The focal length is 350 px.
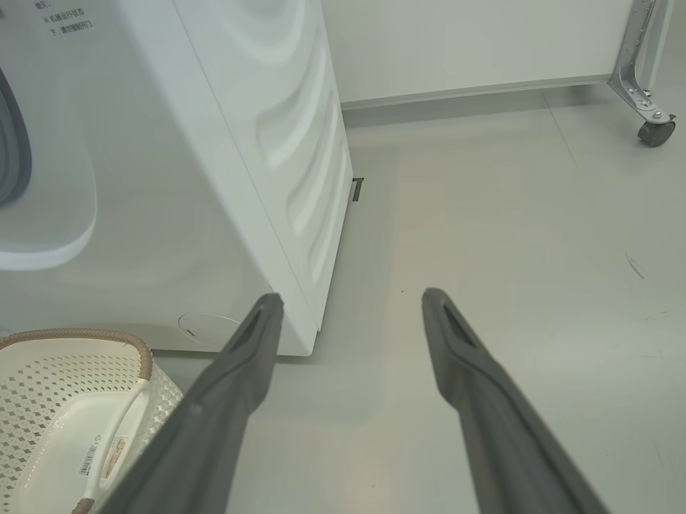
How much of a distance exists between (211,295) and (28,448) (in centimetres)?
38.6

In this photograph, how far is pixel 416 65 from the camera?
2.437 ft

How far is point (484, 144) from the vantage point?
762 millimetres

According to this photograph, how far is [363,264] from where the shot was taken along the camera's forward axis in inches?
23.92

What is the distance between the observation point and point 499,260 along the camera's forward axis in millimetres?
562

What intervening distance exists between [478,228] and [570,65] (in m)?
0.456

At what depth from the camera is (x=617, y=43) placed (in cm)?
69.6

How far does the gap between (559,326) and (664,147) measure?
49.9cm

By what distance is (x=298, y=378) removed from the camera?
498mm

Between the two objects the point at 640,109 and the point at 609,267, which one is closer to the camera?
the point at 609,267

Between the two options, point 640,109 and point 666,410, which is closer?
point 666,410

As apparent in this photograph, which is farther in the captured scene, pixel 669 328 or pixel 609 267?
pixel 609 267

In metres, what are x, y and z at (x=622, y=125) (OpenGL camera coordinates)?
(0.603, 0.285, -0.726)

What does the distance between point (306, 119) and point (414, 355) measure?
1.141 feet

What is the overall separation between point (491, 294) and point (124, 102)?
49.5 centimetres

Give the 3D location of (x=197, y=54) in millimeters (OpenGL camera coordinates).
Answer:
(-100, 141, -245)

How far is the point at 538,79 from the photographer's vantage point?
749 mm

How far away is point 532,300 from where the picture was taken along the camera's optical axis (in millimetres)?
507

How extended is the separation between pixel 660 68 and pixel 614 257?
0.698 metres

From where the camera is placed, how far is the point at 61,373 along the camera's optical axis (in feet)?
1.660

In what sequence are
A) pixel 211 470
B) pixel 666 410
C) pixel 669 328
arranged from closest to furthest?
pixel 211 470
pixel 666 410
pixel 669 328

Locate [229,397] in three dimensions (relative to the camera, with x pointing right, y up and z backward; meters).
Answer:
(-0.023, -0.029, -0.074)

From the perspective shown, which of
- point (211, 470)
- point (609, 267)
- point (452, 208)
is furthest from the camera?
point (452, 208)
